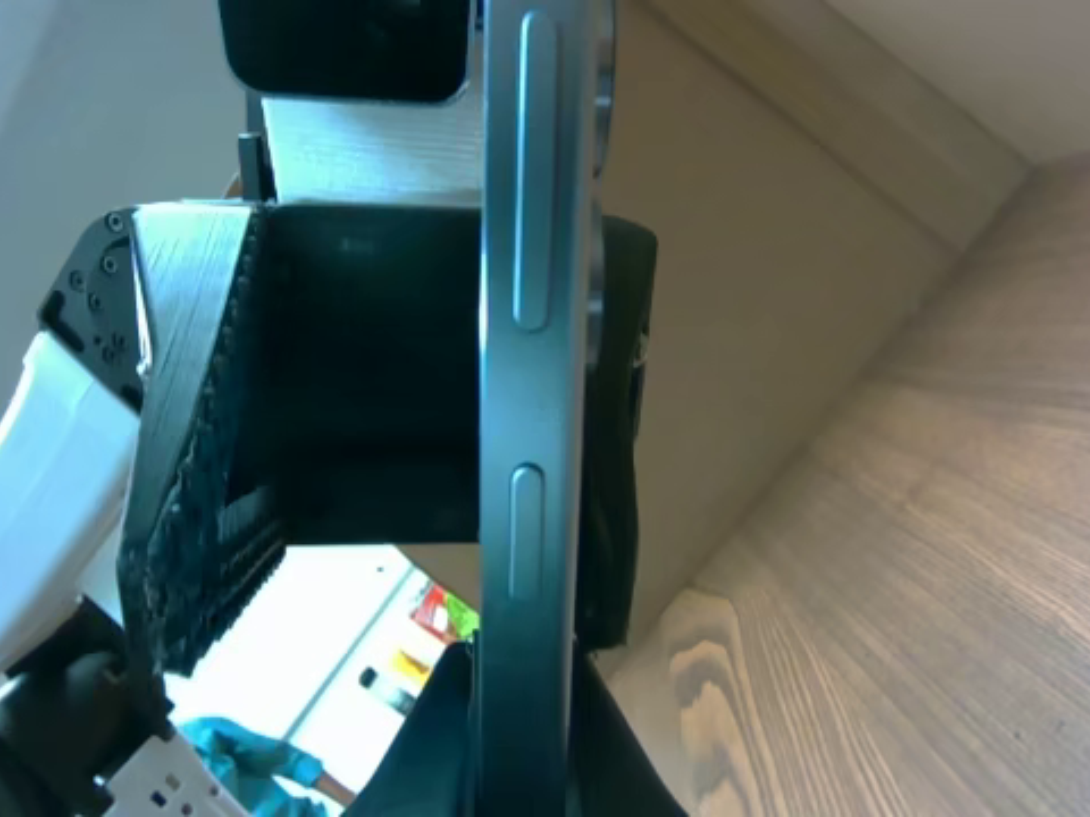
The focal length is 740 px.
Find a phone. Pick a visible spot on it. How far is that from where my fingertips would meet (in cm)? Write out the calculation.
Where the fingertips would meet: at (520, 676), depth ~ 9.5 cm
Phone: at (334, 48), depth ~ 12.9 cm
Forward = object depth - fingertip depth = 12.9 - 9.5 = 3.4 cm
Right of the fingertips ~ -3.3 cm
Down from the fingertips ~ -9.8 cm
Distance = sqrt(forward**2 + right**2 + down**2) = sqrt(3.4**2 + (-3.3)**2 + (-9.8)**2) = 10.9 cm
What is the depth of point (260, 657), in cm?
252.4
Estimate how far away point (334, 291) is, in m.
0.13
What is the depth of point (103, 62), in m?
2.15
